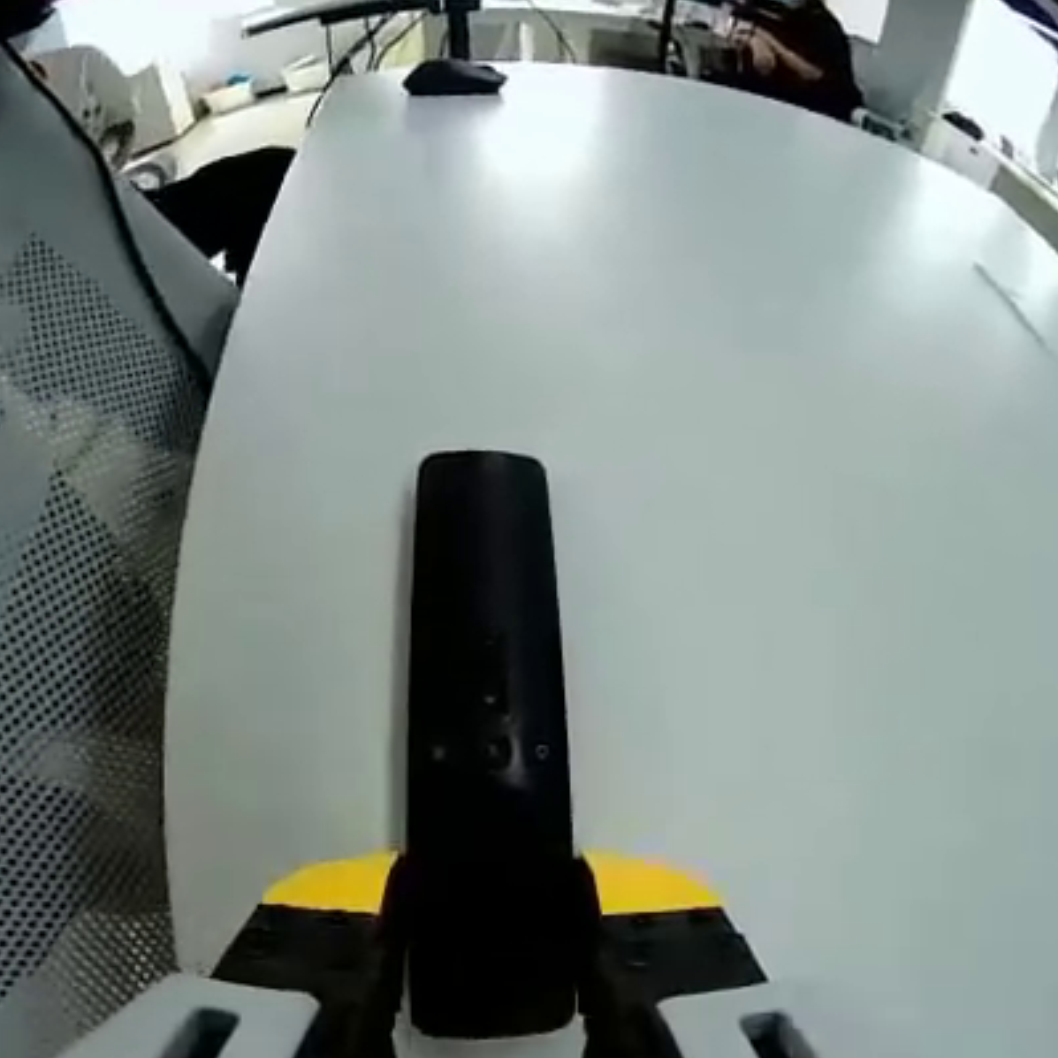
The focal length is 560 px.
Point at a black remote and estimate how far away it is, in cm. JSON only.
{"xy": [491, 908], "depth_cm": 10.7}
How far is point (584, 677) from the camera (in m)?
0.145
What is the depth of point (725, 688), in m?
0.143
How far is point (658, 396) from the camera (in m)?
0.186
